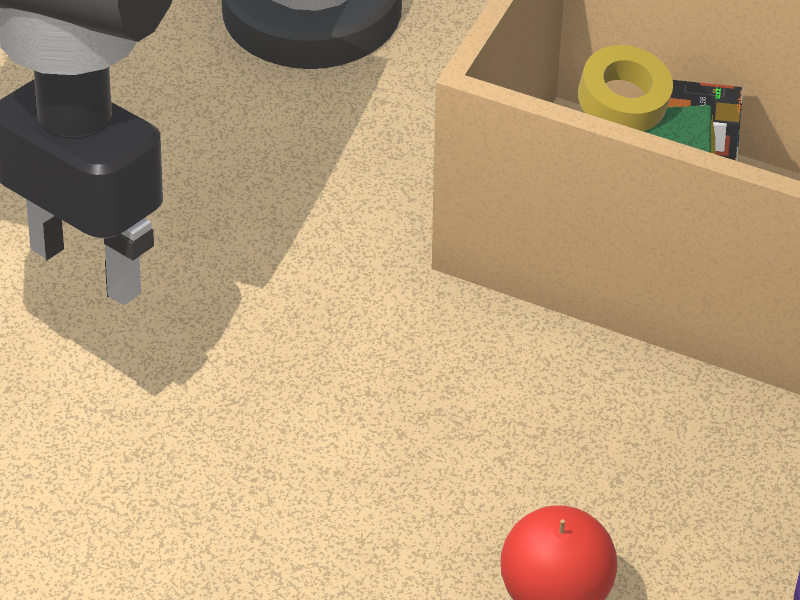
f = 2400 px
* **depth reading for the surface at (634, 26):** 5.4 feet
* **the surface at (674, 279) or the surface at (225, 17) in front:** The surface at (674, 279)
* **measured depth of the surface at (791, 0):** 5.1 feet
